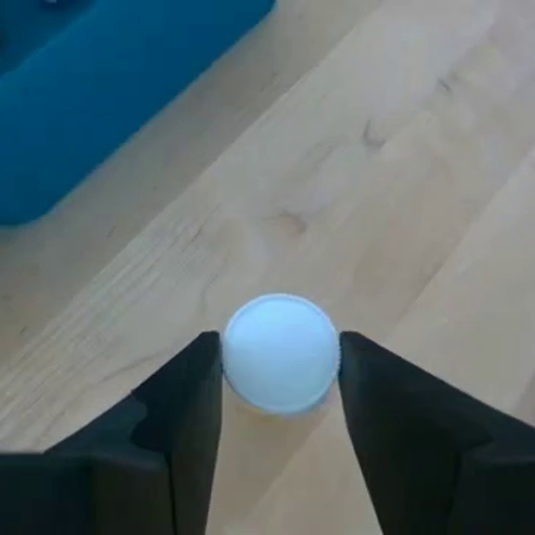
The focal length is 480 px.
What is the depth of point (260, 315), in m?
0.106
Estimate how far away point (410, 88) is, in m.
0.205
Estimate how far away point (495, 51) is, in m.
0.212
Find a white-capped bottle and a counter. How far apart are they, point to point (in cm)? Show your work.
White-capped bottle: at (278, 352), depth ≈ 10.3 cm
Counter: at (503, 223), depth ≈ 18.4 cm
Offset across the image ≈ 10.0 cm
Depth offset = 18.4 − 10.3 = 8.1 cm
Distance = √(offset across the image² + depth offset²) = √(10.0² + 8.1²) = 12.9 cm
